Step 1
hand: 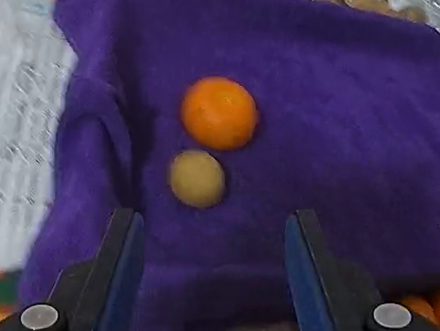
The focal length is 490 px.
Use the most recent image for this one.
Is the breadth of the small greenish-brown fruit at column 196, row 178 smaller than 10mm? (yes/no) no
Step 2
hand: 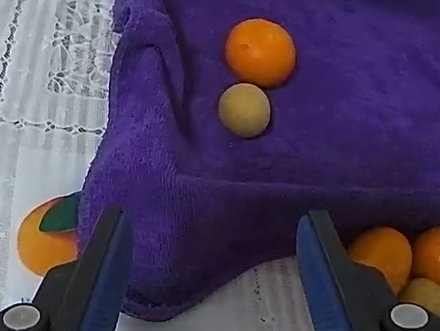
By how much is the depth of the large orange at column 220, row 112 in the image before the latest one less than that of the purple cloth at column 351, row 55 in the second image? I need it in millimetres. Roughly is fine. 80mm
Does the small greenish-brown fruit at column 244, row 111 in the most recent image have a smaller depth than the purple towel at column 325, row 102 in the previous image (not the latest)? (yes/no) yes
